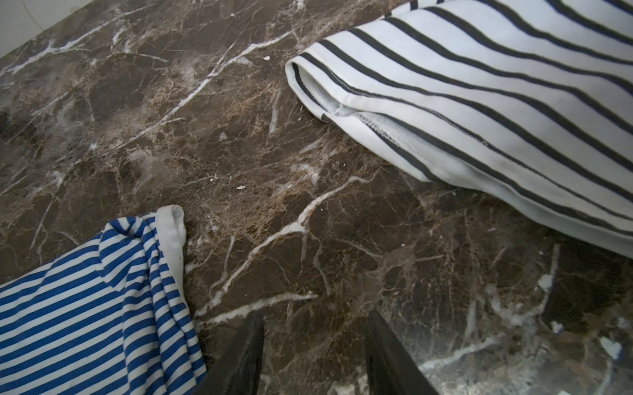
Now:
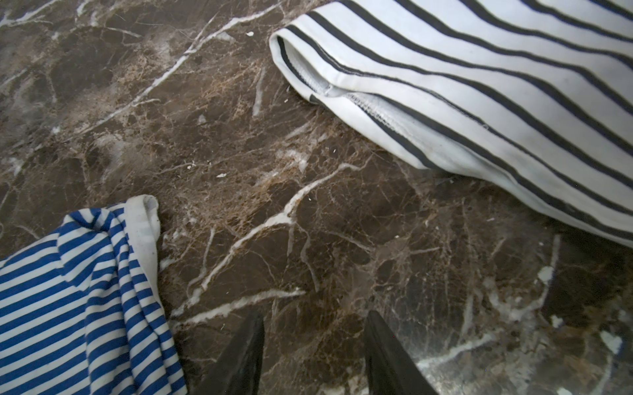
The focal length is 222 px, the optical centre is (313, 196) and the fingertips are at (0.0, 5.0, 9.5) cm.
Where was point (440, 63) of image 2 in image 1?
[442, 85]
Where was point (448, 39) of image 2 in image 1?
[450, 62]
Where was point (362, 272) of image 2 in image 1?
[370, 277]
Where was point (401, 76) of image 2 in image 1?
[406, 97]
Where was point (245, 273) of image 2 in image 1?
[263, 277]
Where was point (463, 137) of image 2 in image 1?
[463, 153]
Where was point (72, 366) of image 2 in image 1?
[110, 358]
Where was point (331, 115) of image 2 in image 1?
[341, 132]
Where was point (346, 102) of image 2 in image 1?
[355, 121]
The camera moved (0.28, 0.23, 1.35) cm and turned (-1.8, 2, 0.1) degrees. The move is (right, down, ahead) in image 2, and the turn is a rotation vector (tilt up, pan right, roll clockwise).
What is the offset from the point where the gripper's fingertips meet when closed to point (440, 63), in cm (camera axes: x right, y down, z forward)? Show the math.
Match in image 1: (442, 85)
Lens distortion: small
Without the rotation = (442, 85) rotated by (1.8, -2, -0.1) degrees = (434, 78)
Parallax in y = 78 - 63 = 15 px
Pixels from centre = 78 - 196 = -118 px
Depth = (focal length * move down - pixels from centre * move ahead) / parallax = (222 * 0.23 - (-118) * 1.35) / 15 = (51.06 - (-159.3)) / 15 = 210.36 / 15 = 14.0 cm
Right of the camera ~ 8.0 cm
Down from the camera ~ -7.9 cm
From the fingertips = (right, down, depth) - fingertips = (8.0, -7.9, 14.0) - (0.0, 5.0, 9.5) = (8.0, -12.9, 4.5) cm
If I closed now, would that point be between the fingertips? no
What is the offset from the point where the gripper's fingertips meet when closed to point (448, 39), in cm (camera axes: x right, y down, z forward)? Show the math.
Match in image 1: (450, 62)
Lens distortion: small
Without the rotation = (450, 62) rotated by (1.8, -2, -0.1) degrees = (442, 55)
Parallax in y = 55 - 39 = 16 px
Pixels from centre = 55 - 196 = -141 px
Depth = (focal length * move down - pixels from centre * move ahead) / parallax = (222 * 0.23 - (-141) * 1.35) / 16 = (51.06 - (-190.35)) / 16 = 241.41 / 16 = 15.1 cm
Right of the camera ~ 9.2 cm
Down from the camera ~ -10.1 cm
From the fingertips = (right, down, depth) - fingertips = (9.2, -10.1, 15.1) - (0.0, 5.0, 9.5) = (9.2, -15.1, 5.6) cm
If I closed now, would that point be between the fingertips? no
